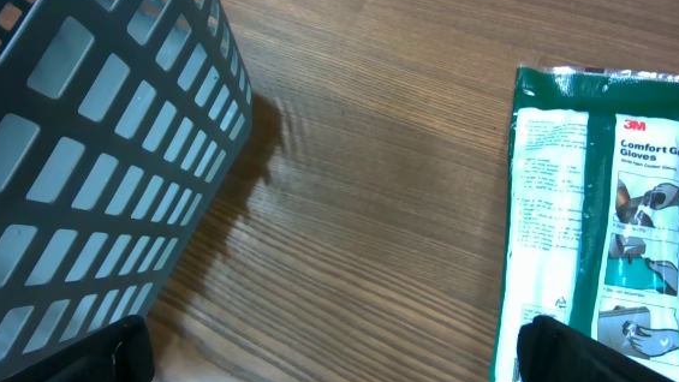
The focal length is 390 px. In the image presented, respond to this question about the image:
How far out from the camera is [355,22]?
0.363m

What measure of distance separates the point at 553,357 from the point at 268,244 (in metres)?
0.264

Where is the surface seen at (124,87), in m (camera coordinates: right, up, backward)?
(-0.089, 0.043, -0.162)

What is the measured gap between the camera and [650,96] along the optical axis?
308mm

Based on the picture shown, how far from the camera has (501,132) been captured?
328 mm

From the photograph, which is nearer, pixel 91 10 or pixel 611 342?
pixel 91 10

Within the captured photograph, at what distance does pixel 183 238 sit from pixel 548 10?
0.367 m

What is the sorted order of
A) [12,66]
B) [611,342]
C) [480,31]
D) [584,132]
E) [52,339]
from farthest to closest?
[480,31], [584,132], [611,342], [52,339], [12,66]

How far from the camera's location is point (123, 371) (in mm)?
83

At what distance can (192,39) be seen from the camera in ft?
0.633

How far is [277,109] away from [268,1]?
0.112 m

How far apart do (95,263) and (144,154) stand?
6.2 centimetres

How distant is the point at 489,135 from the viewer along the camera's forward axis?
328 mm

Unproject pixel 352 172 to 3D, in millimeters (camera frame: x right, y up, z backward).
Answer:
(11, 16, -332)

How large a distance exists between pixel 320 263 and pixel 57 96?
0.221 m

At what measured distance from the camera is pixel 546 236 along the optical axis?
288mm

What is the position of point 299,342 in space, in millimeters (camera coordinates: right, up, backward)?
(-32, -121, -307)

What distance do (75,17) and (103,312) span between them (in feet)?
0.567

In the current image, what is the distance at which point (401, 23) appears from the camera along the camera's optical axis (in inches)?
14.10

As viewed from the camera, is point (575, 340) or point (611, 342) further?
point (611, 342)

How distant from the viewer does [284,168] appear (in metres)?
0.338

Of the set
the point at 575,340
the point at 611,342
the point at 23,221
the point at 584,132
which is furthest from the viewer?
the point at 584,132

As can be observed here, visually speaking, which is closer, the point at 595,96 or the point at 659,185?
the point at 659,185
